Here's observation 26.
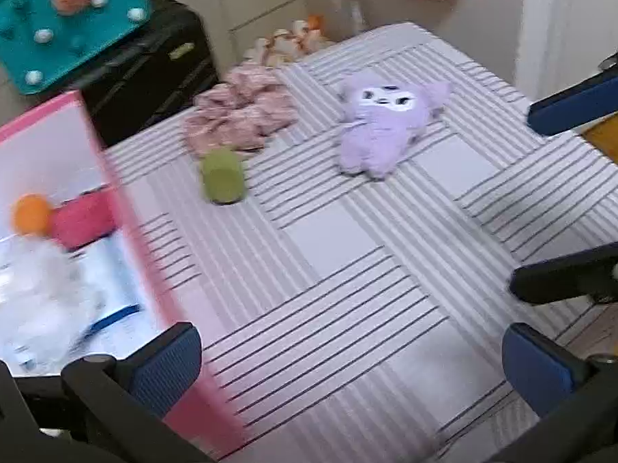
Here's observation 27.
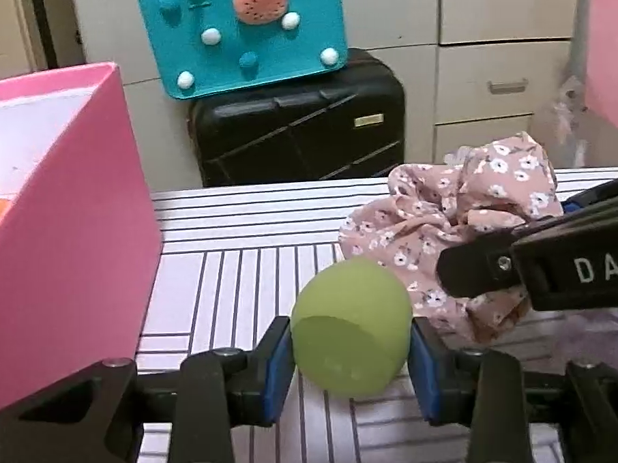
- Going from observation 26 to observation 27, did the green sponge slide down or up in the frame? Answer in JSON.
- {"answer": "down"}
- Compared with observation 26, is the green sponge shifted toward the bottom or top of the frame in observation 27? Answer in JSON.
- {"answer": "bottom"}
